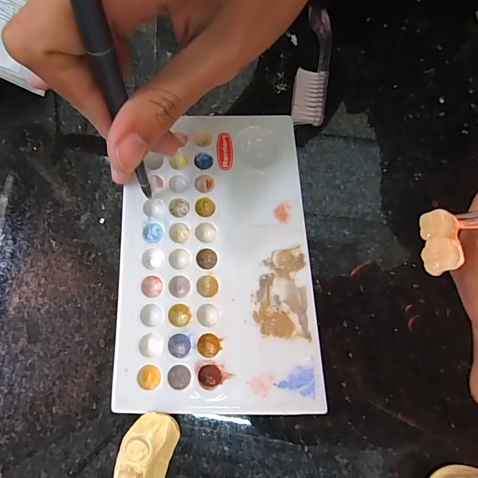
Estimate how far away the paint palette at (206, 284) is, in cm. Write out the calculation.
Opposite edges: (219, 116), (219, 415)
True span ≈ 15.3 cm
Span in pixels = 415 - 116 = 299 px
Focal length ≈ 360 px
Depth = focal length × true span / span in pixels = 360 × 15.3 / 299 = 18.4 cm
